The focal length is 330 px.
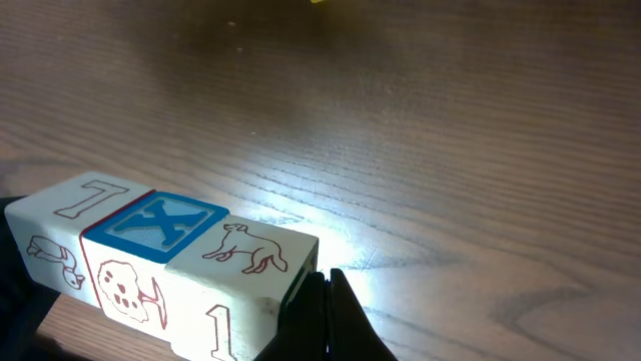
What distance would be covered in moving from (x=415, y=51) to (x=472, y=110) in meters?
0.052

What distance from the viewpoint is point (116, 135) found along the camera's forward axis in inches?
10.23

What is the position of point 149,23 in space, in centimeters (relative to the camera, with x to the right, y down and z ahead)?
(-12.2, -11.3, 23.5)

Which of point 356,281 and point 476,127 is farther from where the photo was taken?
point 356,281

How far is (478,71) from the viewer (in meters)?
0.198

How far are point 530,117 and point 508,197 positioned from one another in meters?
0.051

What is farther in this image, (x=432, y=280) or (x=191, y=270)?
(x=432, y=280)

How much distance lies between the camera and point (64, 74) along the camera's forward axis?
0.846 ft

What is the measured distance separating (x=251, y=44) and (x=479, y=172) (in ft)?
0.574

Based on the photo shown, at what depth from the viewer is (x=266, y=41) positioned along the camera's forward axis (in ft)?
0.723

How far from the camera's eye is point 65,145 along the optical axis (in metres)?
0.272

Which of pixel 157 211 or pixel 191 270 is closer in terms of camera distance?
pixel 191 270

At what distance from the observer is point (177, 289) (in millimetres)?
85

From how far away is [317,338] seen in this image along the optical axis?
0.064 meters

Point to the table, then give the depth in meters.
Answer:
(452, 150), 0.211 meters

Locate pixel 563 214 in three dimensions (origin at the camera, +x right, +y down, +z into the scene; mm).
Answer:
(157, 22, 206)

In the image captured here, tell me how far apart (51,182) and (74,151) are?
4.1cm

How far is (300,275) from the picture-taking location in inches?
3.45
